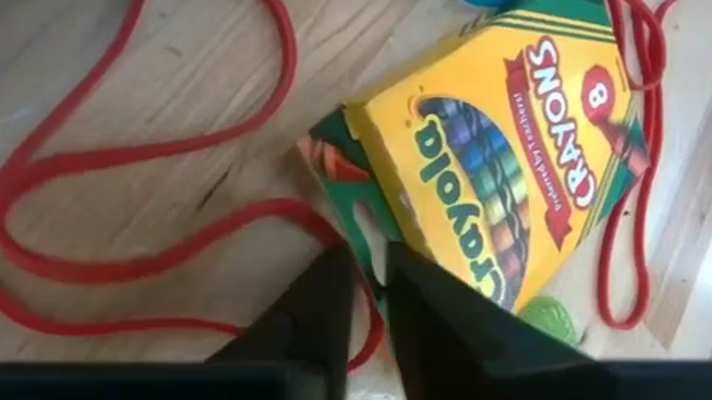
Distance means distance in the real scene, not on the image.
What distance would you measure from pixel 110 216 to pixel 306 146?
0.040 meters

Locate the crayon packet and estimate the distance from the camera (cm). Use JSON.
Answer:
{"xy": [502, 167], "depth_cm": 12.3}

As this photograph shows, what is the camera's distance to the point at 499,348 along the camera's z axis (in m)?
0.063

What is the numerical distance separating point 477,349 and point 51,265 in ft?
0.221

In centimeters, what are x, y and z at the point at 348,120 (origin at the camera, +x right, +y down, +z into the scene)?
(-0.2, -1.7, 10.2)

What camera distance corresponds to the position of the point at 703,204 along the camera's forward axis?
0.702 ft

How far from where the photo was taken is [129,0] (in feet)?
0.266

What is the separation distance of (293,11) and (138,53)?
33 millimetres

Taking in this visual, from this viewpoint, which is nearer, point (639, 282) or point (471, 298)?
point (471, 298)

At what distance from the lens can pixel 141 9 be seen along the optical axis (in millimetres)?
82

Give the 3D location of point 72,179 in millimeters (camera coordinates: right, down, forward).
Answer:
(-47, -3, 78)

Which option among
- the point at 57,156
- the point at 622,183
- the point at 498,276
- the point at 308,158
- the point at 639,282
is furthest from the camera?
the point at 639,282

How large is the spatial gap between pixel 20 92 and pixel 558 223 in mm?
130

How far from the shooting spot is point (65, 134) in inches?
3.02

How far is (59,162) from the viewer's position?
77 millimetres

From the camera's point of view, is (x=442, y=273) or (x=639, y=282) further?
(x=639, y=282)

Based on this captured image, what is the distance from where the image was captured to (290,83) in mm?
100

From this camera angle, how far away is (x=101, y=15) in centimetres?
7.9
